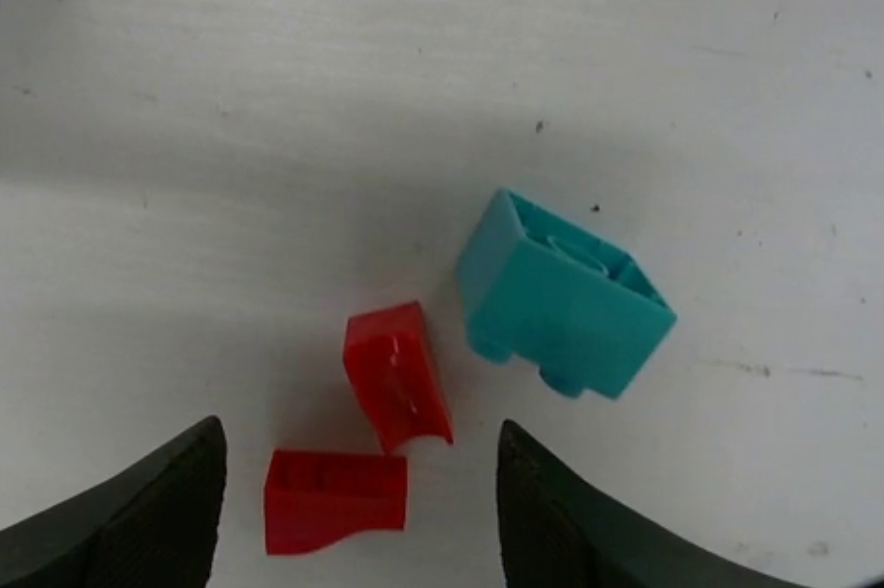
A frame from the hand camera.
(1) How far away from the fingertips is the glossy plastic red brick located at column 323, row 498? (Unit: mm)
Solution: 25 mm
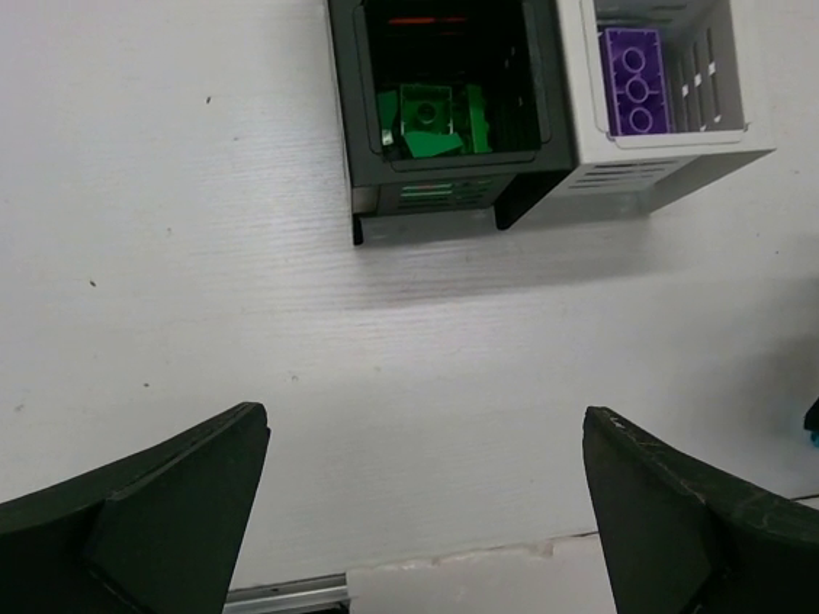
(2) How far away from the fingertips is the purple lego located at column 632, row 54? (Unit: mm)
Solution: 256 mm
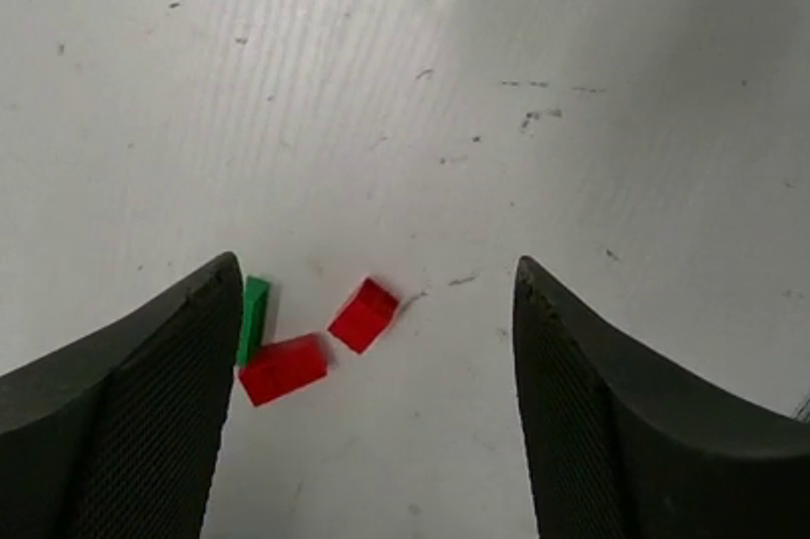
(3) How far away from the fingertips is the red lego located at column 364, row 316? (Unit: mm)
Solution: 139 mm
